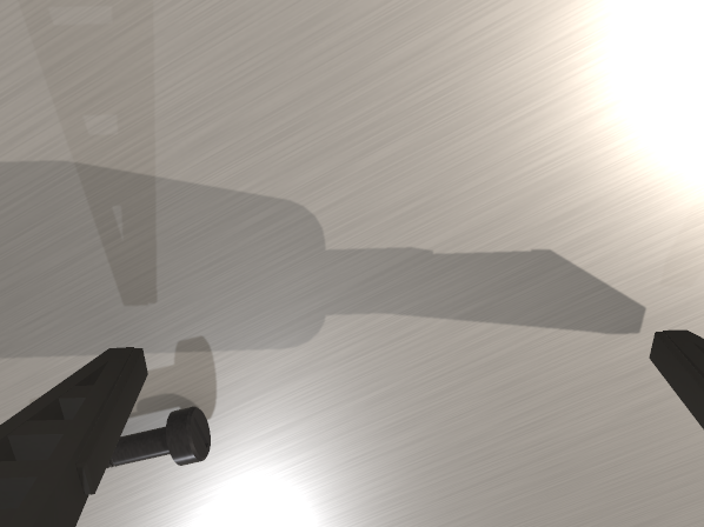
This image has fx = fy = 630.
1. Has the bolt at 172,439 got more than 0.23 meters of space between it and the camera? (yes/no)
no
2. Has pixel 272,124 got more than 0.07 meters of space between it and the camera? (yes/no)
yes
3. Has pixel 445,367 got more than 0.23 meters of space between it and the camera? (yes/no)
no
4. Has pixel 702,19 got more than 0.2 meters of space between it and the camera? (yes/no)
no
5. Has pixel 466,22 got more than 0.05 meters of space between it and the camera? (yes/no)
yes
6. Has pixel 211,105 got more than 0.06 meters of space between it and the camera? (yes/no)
yes
